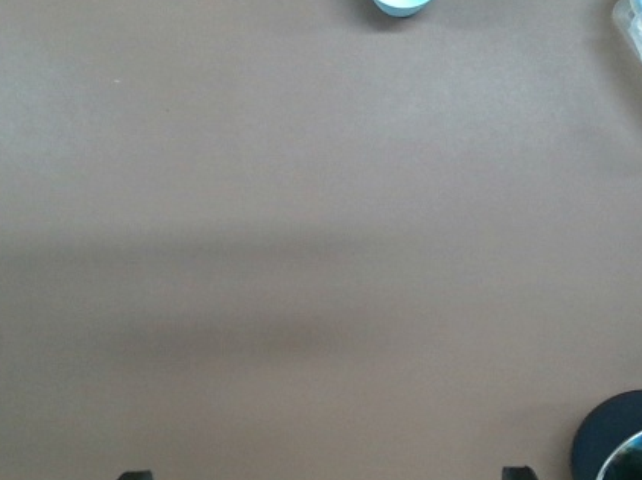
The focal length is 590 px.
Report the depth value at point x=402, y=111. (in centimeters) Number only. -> 58.5
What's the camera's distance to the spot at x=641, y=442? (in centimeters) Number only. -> 54.2
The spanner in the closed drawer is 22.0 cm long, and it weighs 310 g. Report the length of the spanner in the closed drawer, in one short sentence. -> The spanner is 22.0 cm long.
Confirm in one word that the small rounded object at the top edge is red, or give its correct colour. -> Blue
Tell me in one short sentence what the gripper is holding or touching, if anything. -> The gripper does not appear to be holding or touching anything.
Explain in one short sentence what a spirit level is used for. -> A spirit level is used to check whether a surface is horizontal or vertical.
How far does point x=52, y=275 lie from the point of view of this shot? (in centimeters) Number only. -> 64.9
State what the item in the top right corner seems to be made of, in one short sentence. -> It seems to be made of clear plastic.
